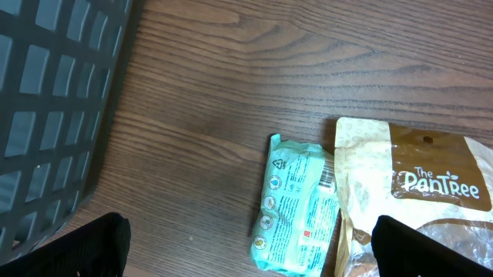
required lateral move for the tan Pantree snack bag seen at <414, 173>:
Right.
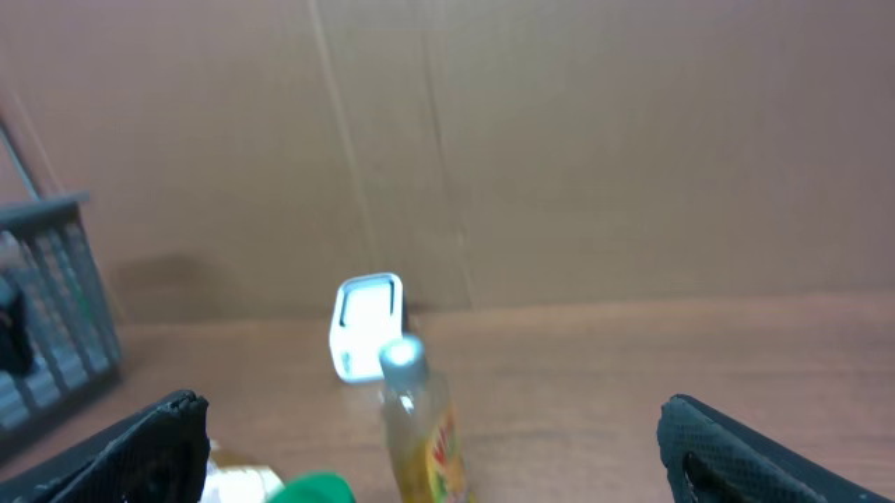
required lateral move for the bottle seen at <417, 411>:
Left.
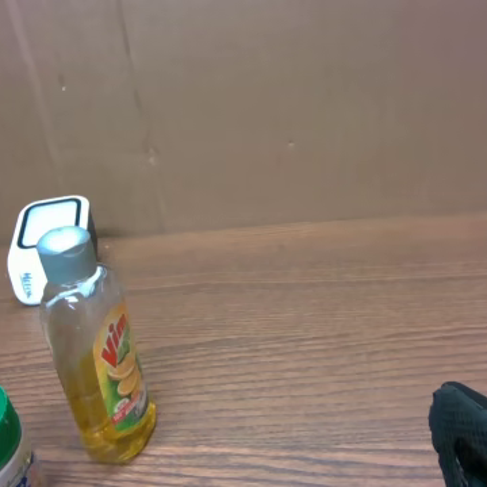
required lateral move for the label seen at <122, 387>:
Left.
